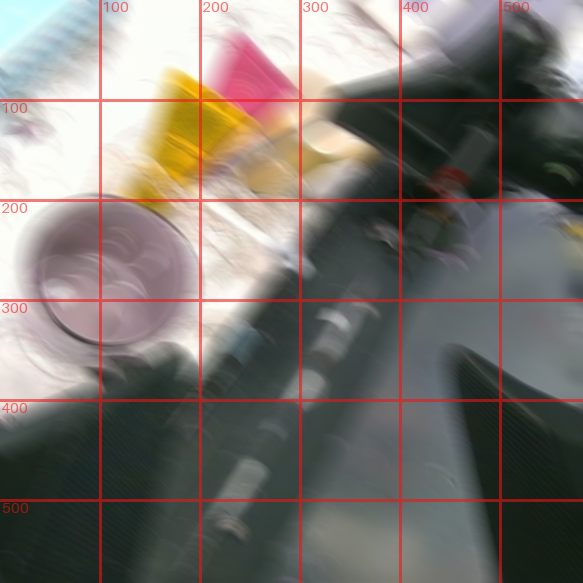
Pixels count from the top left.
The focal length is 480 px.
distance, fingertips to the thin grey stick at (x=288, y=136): 0.242 m
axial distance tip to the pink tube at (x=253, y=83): 0.212 m
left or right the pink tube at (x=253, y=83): left
